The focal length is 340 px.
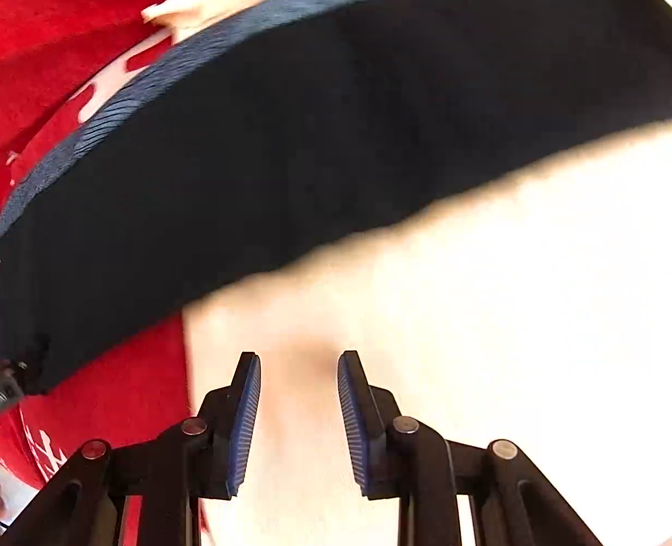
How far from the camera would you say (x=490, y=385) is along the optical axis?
123mm

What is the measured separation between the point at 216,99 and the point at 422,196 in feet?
0.39

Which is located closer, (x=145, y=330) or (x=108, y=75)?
(x=145, y=330)

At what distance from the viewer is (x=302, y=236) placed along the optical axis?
14.6cm

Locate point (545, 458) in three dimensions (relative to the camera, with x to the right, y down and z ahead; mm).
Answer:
(96, 81, 113)

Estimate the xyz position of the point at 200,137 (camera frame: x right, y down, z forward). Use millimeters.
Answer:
(-70, -73, 159)

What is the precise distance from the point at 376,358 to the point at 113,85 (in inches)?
12.93

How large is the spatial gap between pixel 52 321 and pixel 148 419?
0.389 feet

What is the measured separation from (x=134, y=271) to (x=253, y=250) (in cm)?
7.9

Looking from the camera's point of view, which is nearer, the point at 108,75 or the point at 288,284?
the point at 288,284

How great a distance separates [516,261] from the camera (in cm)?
12.5

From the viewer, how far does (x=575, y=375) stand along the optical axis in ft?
0.37

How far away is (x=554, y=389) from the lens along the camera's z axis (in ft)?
0.38

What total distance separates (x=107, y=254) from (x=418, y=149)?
18.5 centimetres

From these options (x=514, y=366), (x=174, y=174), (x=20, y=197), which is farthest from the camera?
(x=20, y=197)

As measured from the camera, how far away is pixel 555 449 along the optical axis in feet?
0.37

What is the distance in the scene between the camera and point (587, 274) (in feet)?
0.38

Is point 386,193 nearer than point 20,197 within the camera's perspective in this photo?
Yes

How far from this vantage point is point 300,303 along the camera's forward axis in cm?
14.7

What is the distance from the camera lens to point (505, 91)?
127 mm

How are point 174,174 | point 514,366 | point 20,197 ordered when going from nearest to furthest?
point 514,366 → point 174,174 → point 20,197

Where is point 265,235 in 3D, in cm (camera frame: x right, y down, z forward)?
(-3.2, -1.7, 15.0)

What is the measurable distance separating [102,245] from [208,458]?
0.565 feet
